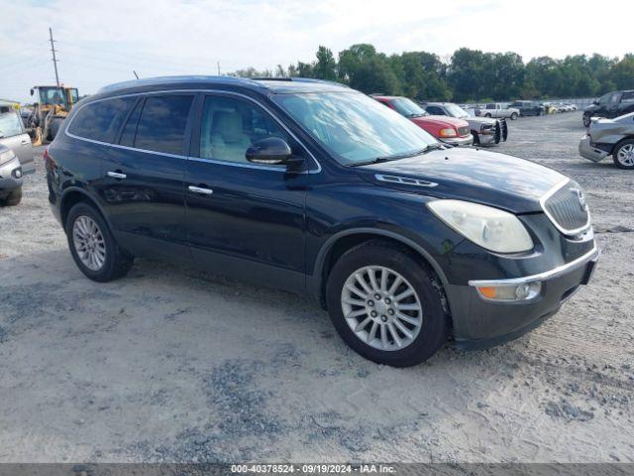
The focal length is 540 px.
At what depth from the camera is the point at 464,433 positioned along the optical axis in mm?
2912

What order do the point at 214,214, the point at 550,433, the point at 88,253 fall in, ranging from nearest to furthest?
the point at 550,433 < the point at 214,214 < the point at 88,253

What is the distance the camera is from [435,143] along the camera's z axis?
480 cm

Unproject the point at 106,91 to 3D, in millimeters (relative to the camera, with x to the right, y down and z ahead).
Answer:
(-2100, -1458, 5344)

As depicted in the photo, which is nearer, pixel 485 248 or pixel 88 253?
pixel 485 248

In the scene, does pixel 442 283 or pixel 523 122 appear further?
pixel 523 122

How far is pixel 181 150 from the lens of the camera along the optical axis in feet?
14.7

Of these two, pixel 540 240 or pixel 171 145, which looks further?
pixel 171 145

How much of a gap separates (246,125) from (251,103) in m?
0.17

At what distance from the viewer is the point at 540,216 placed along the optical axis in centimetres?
331

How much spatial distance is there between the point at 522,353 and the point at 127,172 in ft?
11.8

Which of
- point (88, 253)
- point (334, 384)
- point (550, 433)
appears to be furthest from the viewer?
point (88, 253)

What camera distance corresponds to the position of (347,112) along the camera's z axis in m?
4.43

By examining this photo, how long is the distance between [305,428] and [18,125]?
11.4m

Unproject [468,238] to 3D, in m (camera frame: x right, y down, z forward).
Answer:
(0.89, 0.00, 3.16)

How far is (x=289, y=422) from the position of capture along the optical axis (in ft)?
9.98

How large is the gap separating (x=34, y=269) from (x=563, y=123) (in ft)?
124

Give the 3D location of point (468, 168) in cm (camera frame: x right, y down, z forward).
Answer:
(107, -50, 380)

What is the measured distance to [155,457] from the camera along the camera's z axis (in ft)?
9.12

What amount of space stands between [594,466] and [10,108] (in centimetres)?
1325

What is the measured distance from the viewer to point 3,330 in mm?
4359

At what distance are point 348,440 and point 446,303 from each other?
3.35ft

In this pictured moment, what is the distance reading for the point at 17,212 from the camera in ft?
29.7
